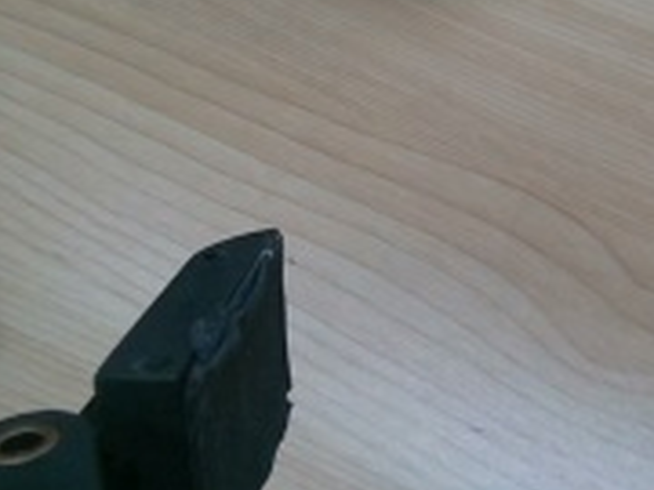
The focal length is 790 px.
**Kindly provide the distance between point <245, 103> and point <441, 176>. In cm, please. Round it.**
7 centimetres

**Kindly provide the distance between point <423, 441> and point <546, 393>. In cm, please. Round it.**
3 centimetres

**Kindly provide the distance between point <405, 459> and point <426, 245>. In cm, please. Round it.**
6 centimetres

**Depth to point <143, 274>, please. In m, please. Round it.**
0.22 metres

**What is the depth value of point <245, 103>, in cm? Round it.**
25 centimetres

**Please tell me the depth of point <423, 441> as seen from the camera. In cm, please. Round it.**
18 centimetres

